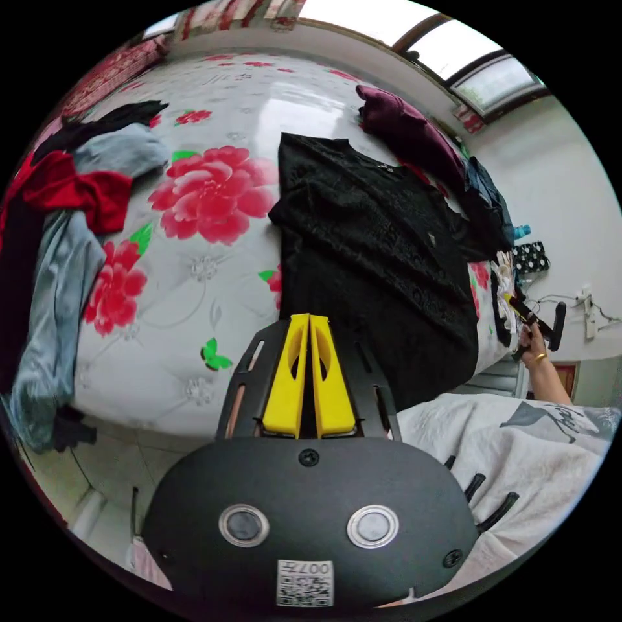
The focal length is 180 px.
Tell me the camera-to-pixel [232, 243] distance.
21.4 cm

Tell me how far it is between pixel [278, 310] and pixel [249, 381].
15.4 cm

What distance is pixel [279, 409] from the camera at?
6.5 cm

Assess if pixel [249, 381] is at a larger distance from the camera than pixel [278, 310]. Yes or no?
No

